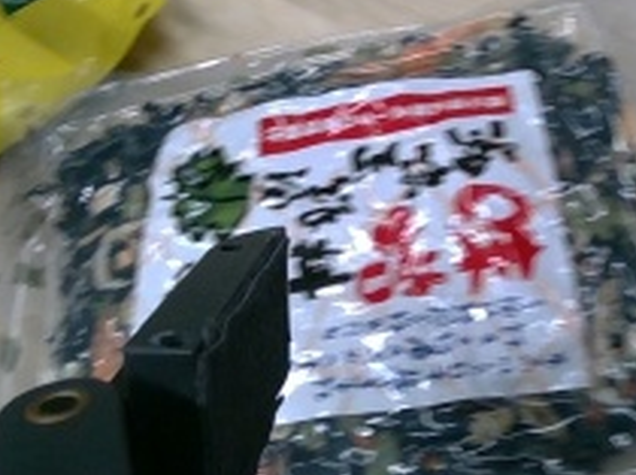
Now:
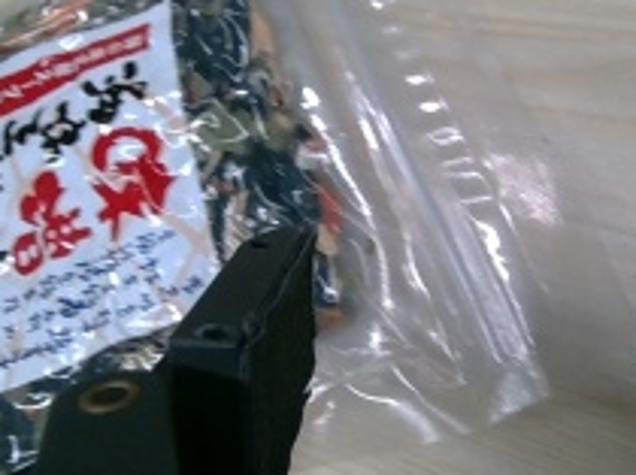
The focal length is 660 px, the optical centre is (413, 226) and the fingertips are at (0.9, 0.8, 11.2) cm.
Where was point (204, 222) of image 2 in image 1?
[575, 300]
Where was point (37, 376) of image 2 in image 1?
[378, 409]
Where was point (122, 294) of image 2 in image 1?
[480, 351]
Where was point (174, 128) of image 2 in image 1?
[543, 198]
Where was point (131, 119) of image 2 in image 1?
[498, 178]
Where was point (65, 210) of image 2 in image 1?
[420, 249]
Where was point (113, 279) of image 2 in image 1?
[471, 333]
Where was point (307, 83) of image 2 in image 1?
out of view
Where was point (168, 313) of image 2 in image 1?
[530, 382]
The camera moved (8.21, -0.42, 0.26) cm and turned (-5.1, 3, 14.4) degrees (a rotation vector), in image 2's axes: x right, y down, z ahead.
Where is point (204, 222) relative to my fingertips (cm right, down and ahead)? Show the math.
In image 1: (575, 300)
Lens distortion: small
Corrected for the turn = (575, 300) rotated by (5.1, -3, -14.4) degrees = (544, 203)
Parallax in x = 544 - 204 = 340 px
Pixels from centre = 544 - 413 = 131 px
Depth = (focal length · move right - pixels from centre · move ahead) / parallax = (660 · 8.21 - 131 · 0.26) / 340 = (5418.6 - 34.06) / 340 = 5384.54 / 340 = 15.8 cm
Right of the camera = (x - centre x) · depth / focal length = (204 - 413) · 15.8 / 660 = -5.0 cm
Down from the camera = (y - centre y) · depth / focal length = (222 - 226) · 15.8 / 660 = -0.1 cm
From the fingertips = (right, down, depth) - fingertips = (-5.0, -0.1, 15.8) - (0.9, 0.8, 11.2) = (-5.9, -0.9, 4.6) cm
Between the fingers? no
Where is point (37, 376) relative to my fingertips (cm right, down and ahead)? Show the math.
In image 1: (378, 409)
Lens distortion: small
Corrected for the turn = (378, 409) rotated by (5.1, -3, -14.4) degrees = (383, 355)
Parallax in x = 383 - 37 = 346 px
Pixels from centre = 383 - 413 = -30 px
Depth = (focal length · move right - pixels from centre · move ahead) / parallax = (660 · 8.21 - (-30) · 0.26) / 346 = (5418.6 - (-7.8)) / 346 = 5426.4 / 346 = 15.7 cm
Right of the camera = (x - centre x) · depth / focal length = (37 - 413) · 15.7 / 660 = -8.9 cm
Down from the camera = (y - centre y) · depth / focal length = (376 - 226) · 15.7 / 660 = 3.6 cm
From the fingertips = (right, down, depth) - fingertips = (-8.9, 3.6, 15.7) - (0.9, 0.8, 11.2) = (-9.8, 2.8, 4.5) cm
Between the fingers? no
